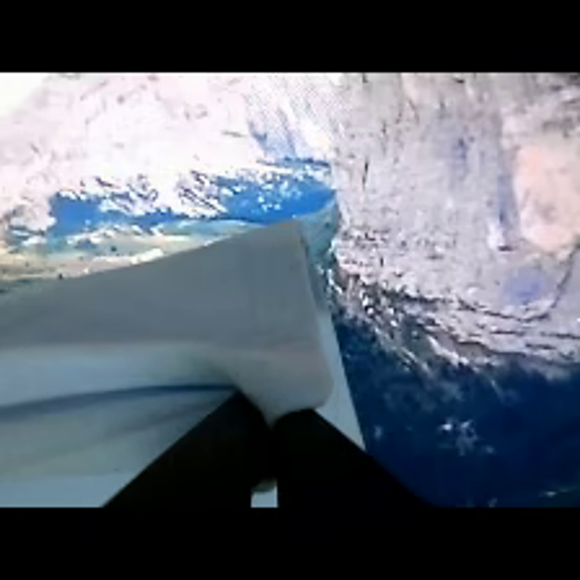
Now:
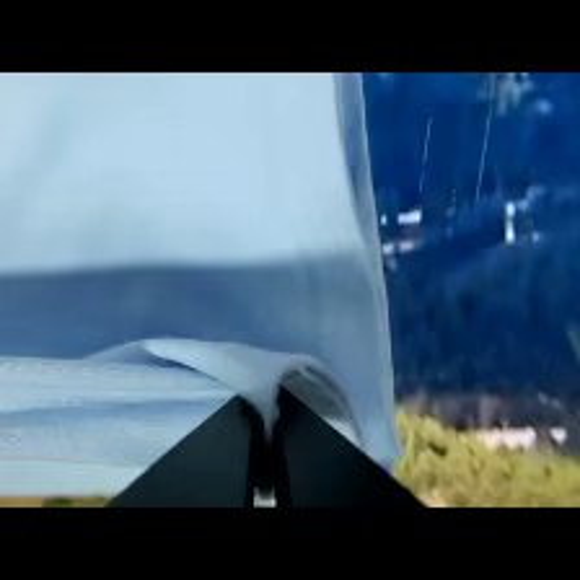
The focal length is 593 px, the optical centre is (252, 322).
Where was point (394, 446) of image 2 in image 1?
out of view
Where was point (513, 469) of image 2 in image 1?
out of view
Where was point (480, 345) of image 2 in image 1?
out of view
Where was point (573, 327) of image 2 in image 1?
out of view
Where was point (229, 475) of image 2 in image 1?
on the gripper
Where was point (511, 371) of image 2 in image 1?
out of view
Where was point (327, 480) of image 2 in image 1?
on the gripper
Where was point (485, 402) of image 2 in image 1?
out of view
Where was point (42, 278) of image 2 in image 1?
out of view
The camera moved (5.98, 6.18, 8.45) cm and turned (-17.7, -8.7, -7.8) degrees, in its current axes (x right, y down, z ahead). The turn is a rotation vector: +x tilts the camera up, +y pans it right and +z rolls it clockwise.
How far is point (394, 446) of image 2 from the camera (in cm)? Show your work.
Match in image 1: out of view, so can't triangulate
Depth ~ 25.2 cm
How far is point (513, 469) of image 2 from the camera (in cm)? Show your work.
Match in image 1: out of view, so can't triangulate
Depth ~ 24.3 cm
